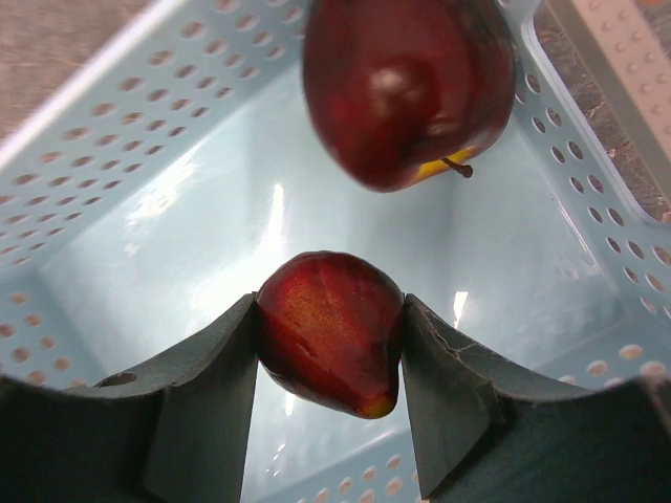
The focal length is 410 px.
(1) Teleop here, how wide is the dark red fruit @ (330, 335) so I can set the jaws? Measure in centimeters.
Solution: 4.3
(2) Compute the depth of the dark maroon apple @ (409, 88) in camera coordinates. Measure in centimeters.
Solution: 12.7
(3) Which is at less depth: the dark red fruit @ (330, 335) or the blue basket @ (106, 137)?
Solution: dark red fruit
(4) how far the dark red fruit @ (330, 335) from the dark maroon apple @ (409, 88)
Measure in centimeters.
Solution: 7.9
